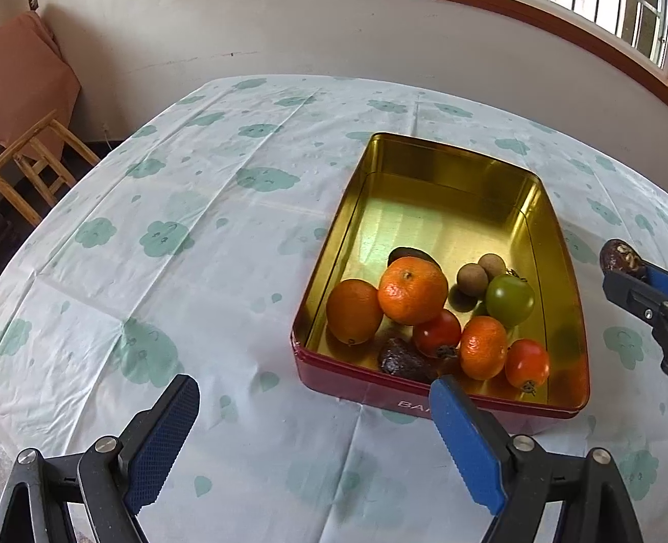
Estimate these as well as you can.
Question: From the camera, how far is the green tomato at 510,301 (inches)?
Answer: ~7.5 inches

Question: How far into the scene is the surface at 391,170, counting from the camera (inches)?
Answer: ~12.2 inches

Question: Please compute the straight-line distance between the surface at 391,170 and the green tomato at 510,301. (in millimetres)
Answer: ~182 millimetres

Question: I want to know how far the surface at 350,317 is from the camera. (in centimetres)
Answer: ~18.0 centimetres

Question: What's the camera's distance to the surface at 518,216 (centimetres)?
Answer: ~28.8 centimetres

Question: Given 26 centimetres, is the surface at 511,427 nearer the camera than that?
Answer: yes

